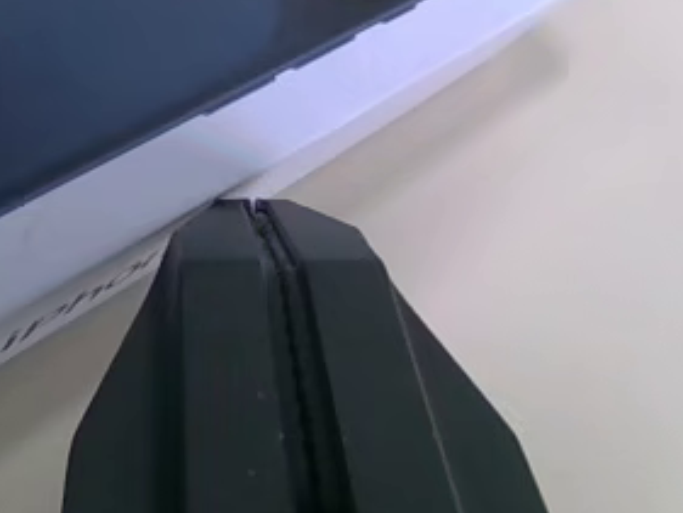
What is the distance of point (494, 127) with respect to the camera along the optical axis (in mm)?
154

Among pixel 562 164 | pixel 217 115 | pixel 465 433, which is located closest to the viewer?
pixel 465 433

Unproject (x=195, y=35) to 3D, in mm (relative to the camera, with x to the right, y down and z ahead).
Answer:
(-16, -24, 104)

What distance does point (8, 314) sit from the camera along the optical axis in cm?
8.7

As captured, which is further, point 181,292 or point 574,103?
point 574,103

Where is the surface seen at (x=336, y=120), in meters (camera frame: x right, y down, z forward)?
(-0.001, -0.016, 0.113)

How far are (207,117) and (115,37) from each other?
13 mm

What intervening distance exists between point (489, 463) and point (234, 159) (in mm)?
47

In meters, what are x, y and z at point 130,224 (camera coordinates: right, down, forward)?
(-0.021, -0.003, 0.094)

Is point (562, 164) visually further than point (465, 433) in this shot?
Yes

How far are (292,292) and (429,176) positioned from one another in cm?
6.9

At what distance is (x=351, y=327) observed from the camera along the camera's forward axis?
7.2cm

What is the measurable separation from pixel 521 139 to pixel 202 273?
3.68 inches

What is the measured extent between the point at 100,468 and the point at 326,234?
0.029 metres

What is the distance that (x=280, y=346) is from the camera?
0.237 ft

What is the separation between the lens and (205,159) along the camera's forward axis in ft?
0.330

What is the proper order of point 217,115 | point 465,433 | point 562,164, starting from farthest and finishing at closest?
1. point 562,164
2. point 217,115
3. point 465,433

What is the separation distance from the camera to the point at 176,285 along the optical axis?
74 mm

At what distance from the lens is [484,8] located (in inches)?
5.18

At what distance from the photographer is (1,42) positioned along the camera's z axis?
91 mm

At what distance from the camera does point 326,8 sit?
0.115 metres

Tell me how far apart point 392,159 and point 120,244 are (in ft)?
0.172
